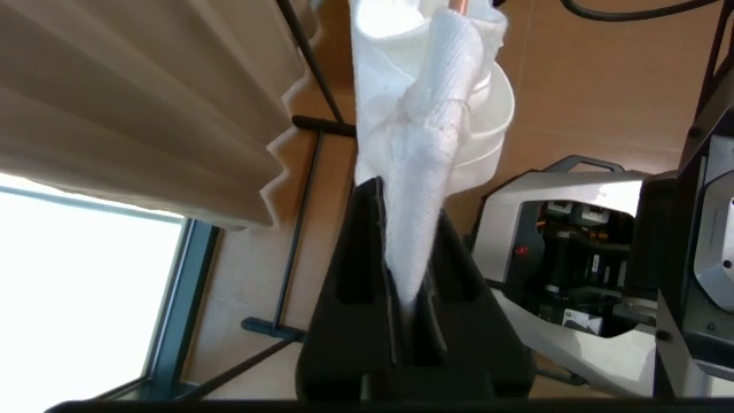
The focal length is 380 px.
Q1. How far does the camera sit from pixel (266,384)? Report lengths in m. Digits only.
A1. 1.29

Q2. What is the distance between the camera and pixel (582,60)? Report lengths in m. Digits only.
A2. 1.32

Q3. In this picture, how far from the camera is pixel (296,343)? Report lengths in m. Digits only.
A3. 1.29

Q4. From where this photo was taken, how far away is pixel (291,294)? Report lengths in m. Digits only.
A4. 1.34

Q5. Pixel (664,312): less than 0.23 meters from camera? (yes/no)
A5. No.

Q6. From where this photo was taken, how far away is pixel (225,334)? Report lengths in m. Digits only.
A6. 1.34

